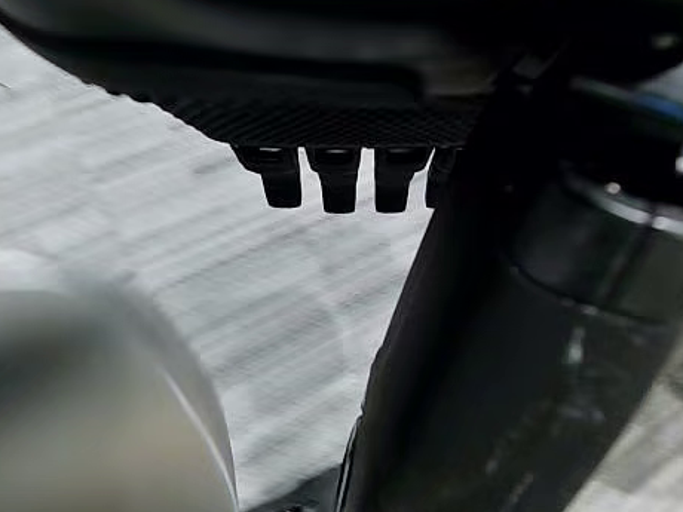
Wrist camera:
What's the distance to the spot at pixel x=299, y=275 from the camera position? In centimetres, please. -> Roughly 66.4 cm.
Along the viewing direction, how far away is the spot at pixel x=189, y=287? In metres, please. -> Roughly 0.630 m.
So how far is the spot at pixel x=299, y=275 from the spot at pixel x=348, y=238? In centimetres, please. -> Roughly 9.6 cm.
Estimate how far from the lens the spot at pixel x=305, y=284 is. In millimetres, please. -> Roughly 663 mm.
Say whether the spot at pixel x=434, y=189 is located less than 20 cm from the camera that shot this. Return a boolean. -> True
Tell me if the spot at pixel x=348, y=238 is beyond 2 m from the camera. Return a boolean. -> False
